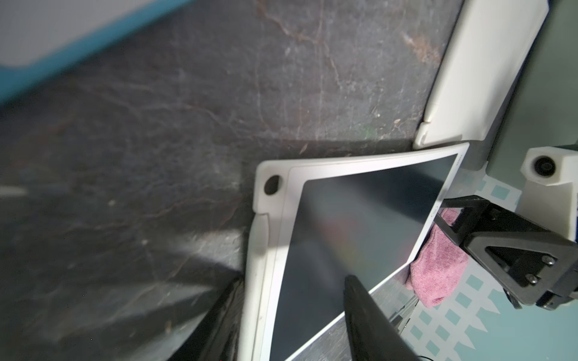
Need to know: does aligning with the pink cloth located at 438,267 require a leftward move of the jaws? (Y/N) N
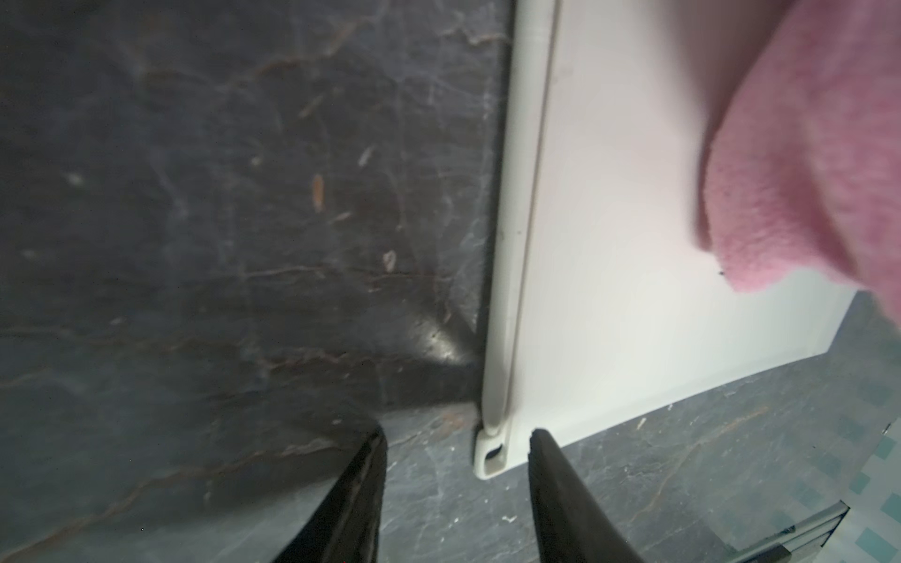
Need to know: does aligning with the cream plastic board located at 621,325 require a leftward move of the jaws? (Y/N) N
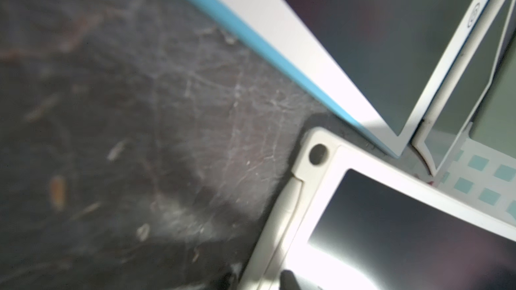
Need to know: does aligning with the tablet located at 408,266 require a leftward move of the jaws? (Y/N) N
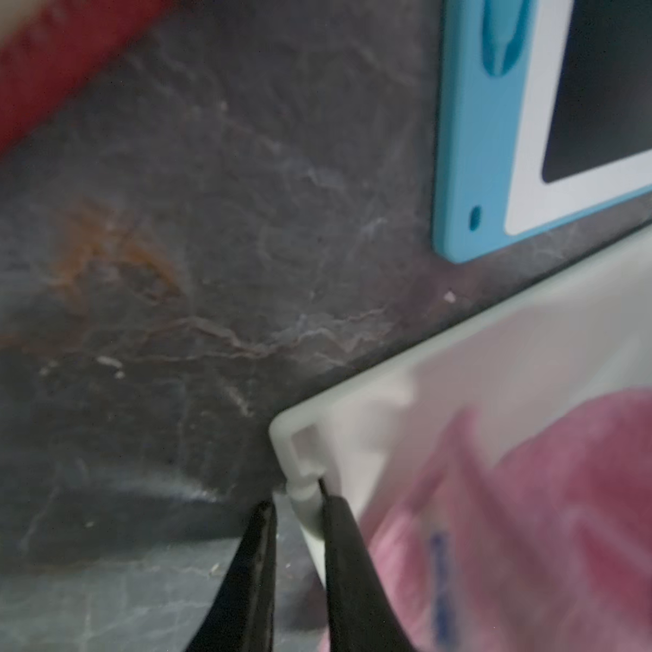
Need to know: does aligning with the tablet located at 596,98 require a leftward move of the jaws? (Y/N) N
